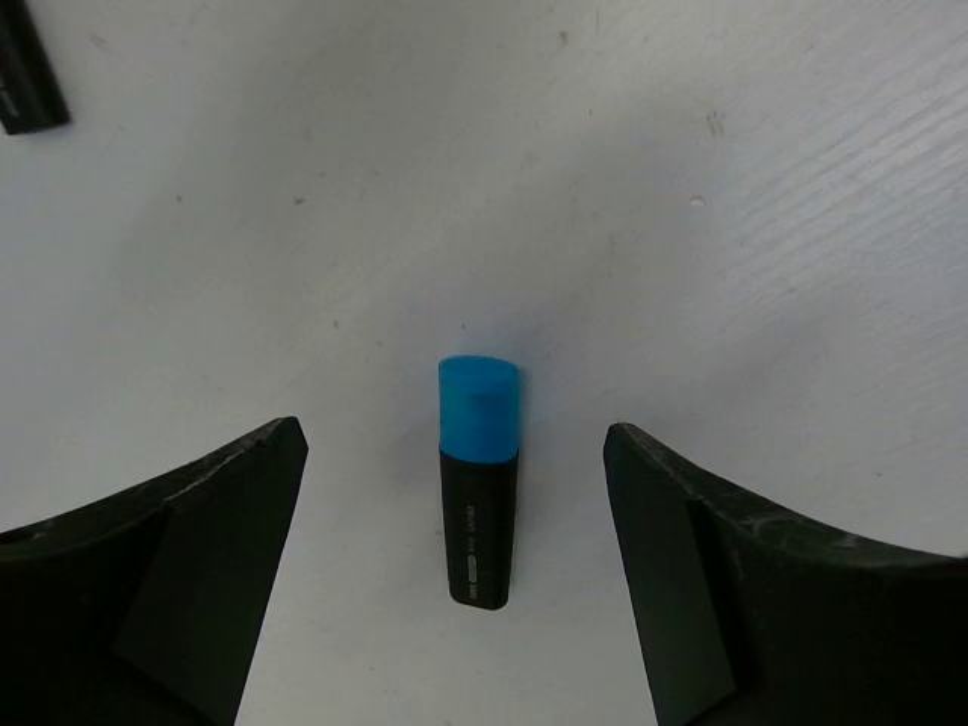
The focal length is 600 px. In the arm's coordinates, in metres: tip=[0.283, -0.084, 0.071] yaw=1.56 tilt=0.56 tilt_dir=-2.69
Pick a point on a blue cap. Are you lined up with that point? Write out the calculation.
Blue cap: at (480, 410)
Going straight down, the gripper lands at: (494, 371)
Offset right in the image ≈ -0.004 m
Offset up in the image ≈ -0.012 m
Image right, in the arm's axes = (cos(yaw), sin(yaw)) = (cos(1.56), sin(1.56)) = (0.011, 1.000)
Image up, in the arm's axes = (-sin(yaw), cos(yaw)) = (-1.000, 0.011)
Move = offset right × image right + offset up × image up = -0.004 × (0.011, 1.000) + (-0.012) × (-1.000, 0.011) = (0.012, -0.004) m
Goal = tip + move = (0.283, -0.084) + (0.012, -0.004) = (0.295, -0.088) m
Length of the move = √(0.012² + (-0.004)²) = 0.013 m
Lined up (within 0.02 m)? 0.013 < 0.02, so yes
